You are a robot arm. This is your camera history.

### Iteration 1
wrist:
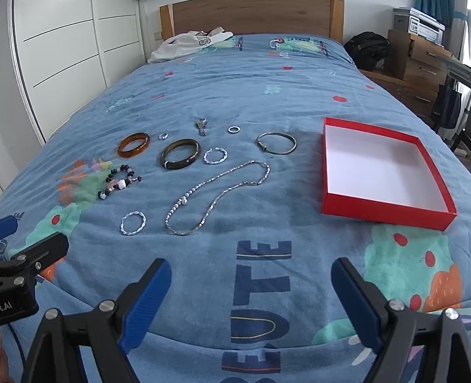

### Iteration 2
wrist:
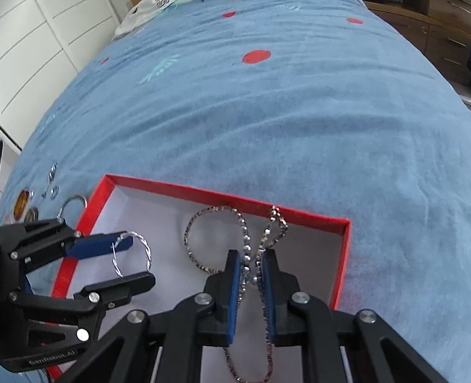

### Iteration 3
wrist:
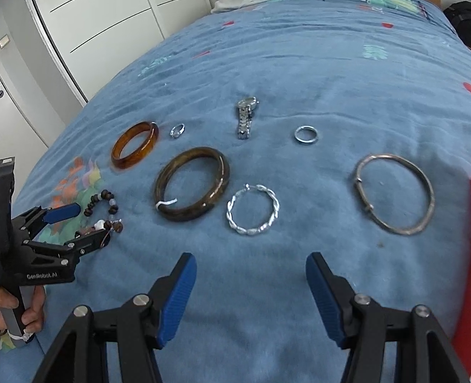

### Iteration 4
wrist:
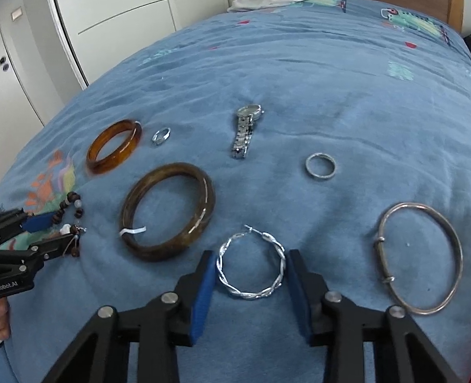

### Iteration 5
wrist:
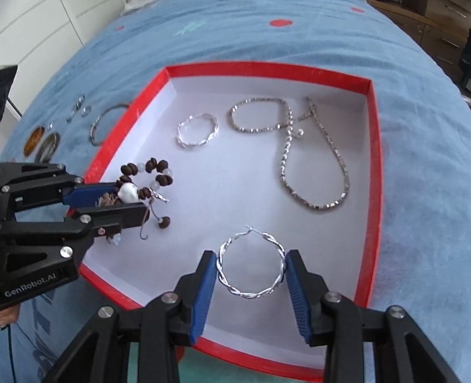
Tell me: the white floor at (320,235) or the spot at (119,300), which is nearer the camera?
the spot at (119,300)
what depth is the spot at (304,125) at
around 17.1 centimeters
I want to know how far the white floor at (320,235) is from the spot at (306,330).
around 7.2 centimeters
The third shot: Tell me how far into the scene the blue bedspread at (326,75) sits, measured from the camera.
around 23.9 centimeters
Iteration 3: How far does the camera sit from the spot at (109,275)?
around 16.9 centimeters
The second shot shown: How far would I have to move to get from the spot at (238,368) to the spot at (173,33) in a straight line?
around 72.9 centimeters
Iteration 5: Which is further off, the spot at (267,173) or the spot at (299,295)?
the spot at (267,173)
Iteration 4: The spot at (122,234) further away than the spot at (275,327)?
yep
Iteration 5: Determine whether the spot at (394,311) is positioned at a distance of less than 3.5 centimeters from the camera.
nope
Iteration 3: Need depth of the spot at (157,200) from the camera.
around 19.4 centimeters
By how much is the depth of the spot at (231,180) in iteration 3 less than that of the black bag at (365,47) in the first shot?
101.1 centimeters
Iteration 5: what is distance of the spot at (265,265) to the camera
around 12.8 centimeters
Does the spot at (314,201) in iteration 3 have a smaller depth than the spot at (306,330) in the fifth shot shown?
nope
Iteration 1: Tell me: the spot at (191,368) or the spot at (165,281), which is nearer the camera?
the spot at (165,281)
